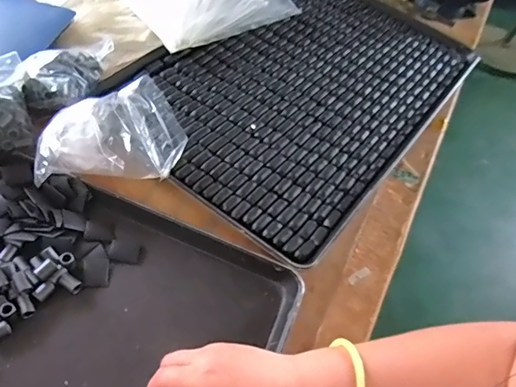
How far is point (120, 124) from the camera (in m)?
0.483
